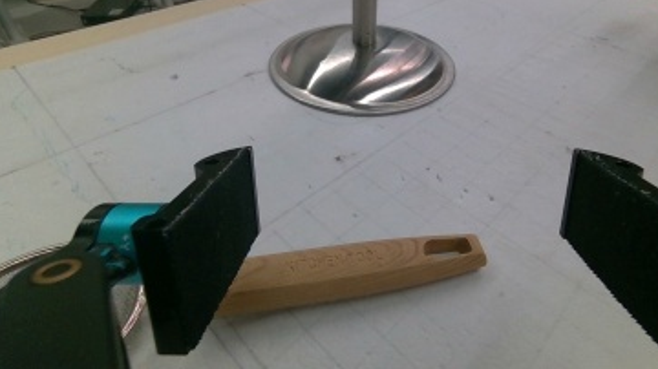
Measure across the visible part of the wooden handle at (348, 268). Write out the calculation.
Actual size: about 2.0 cm
Opposite edges: (345, 246), (352, 296)
Size in the image = sqrt((352 - 345)^2 + (296 - 246)^2) = 50 px
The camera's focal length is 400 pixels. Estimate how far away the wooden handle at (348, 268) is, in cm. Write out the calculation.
Distance = focal length * actual size / size in the image = 400 * 2.0 / 50 = 16.0 cm
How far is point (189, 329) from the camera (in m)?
0.07
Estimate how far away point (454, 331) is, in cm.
15.9
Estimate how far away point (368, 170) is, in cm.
22.9
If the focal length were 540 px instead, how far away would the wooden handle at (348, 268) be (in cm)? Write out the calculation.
Distance = focal length * actual size / size in the image = 540 * 2.0 / 50 = 21.6 cm
